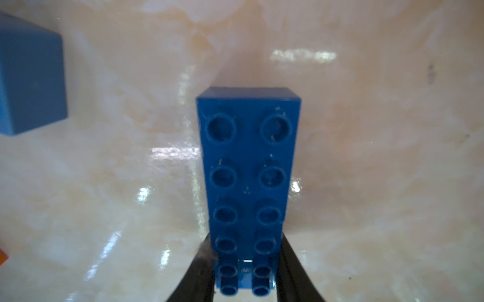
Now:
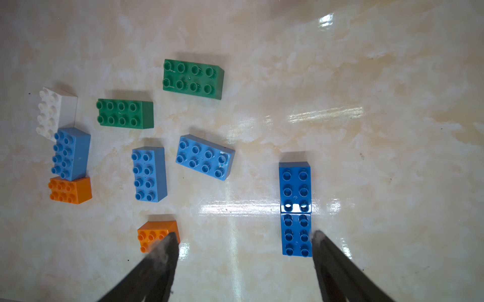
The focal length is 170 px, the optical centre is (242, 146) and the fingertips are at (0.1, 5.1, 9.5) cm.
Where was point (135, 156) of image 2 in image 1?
out of view
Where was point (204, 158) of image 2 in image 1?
out of view
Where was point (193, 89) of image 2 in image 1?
out of view
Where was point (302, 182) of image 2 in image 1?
[270, 148]
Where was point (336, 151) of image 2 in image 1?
[371, 50]
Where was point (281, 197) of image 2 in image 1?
[205, 187]
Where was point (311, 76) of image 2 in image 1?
out of view
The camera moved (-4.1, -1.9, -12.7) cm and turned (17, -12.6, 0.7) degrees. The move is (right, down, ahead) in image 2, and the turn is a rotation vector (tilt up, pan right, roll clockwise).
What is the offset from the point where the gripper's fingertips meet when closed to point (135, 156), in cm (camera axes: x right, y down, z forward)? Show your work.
Match in image 1: out of view, so can't triangulate
Depth by eye: about 21.2 cm
Right of the camera: about -13.5 cm
Down from the camera: about 1.2 cm
Offset = (right, down, depth) - fingertips = (-13.5, 1.2, 21.2) - (0.1, 5.1, 9.5) = (-13.6, -3.9, 11.7) cm
Between the fingers? no
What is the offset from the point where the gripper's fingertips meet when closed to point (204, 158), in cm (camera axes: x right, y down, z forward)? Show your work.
Match in image 1: out of view, so can't triangulate
Depth by eye: about 19.6 cm
Right of the camera = (x - centre x) * depth / focal length = (204 - 242) * 19.6 / 170 = -4.4 cm
Down from the camera = (y - centre y) * depth / focal length = (158 - 146) * 19.6 / 170 = 1.4 cm
Offset = (right, down, depth) - fingertips = (-4.4, 1.4, 19.6) - (0.1, 5.1, 9.5) = (-4.5, -3.7, 10.1) cm
Between the fingers? no
